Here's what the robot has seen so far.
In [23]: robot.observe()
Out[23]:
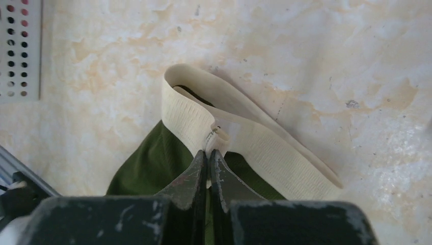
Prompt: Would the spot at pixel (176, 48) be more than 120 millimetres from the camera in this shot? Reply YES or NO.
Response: YES

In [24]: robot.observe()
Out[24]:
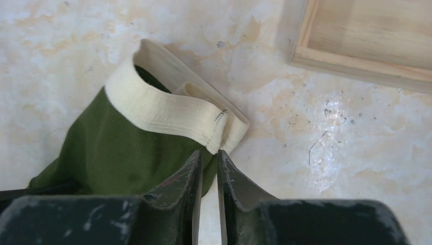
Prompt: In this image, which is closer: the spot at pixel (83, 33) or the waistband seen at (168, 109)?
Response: The waistband seen at (168, 109)

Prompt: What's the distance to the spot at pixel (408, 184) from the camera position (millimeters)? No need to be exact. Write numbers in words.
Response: One hundred sixty-eight millimetres

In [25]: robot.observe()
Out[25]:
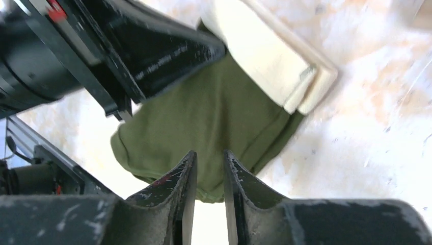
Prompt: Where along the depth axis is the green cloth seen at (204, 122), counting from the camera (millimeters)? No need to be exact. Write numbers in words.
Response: Two hundred twelve millimetres

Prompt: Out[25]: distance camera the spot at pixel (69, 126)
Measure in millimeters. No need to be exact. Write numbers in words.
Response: Four hundred millimetres

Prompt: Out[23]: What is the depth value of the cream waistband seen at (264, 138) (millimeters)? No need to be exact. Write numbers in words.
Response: One hundred seventy-nine millimetres

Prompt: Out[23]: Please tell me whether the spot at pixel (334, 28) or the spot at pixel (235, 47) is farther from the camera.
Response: The spot at pixel (235, 47)

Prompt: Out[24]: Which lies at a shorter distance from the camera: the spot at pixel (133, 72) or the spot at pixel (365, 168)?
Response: The spot at pixel (133, 72)

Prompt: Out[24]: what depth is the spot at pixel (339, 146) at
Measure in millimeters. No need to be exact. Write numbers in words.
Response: One hundred seventy-six millimetres

